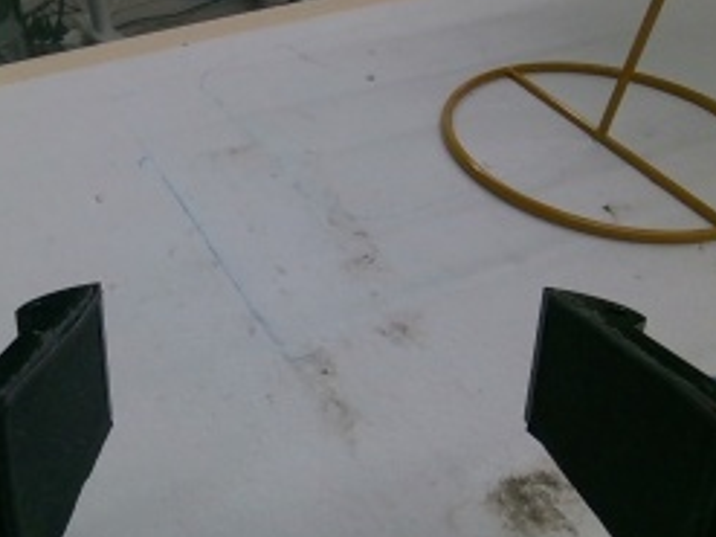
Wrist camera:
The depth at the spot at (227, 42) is 41.3cm.
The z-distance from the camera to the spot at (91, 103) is 34.5cm.
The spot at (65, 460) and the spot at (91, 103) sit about 31.5cm from each other.
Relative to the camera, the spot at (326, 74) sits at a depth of 38.9cm.
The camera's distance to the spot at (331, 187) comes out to 30.5cm.
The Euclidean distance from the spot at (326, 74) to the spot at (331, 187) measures 11.5cm.
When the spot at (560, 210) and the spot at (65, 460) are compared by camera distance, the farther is the spot at (560, 210).
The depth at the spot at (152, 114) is 34.1cm.
